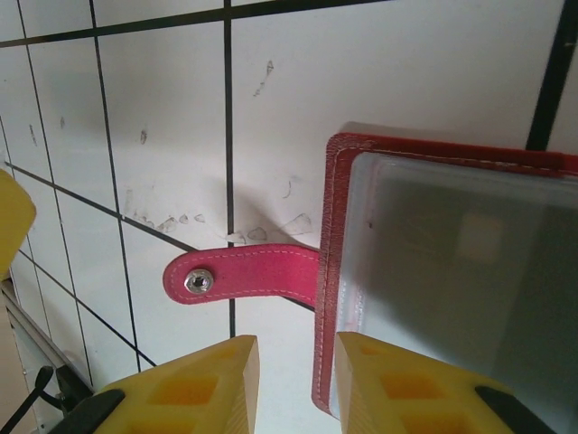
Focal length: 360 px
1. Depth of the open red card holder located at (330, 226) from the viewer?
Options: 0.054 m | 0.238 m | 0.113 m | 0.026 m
0.113 m
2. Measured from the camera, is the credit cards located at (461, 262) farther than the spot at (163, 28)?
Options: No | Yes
No
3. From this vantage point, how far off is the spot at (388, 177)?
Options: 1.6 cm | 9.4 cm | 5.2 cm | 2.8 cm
9.4 cm
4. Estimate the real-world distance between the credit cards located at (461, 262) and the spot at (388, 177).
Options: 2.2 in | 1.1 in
1.1 in
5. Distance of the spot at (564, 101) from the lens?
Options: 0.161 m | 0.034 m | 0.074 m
0.074 m
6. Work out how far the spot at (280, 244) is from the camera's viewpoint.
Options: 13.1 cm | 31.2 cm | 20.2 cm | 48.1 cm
13.1 cm
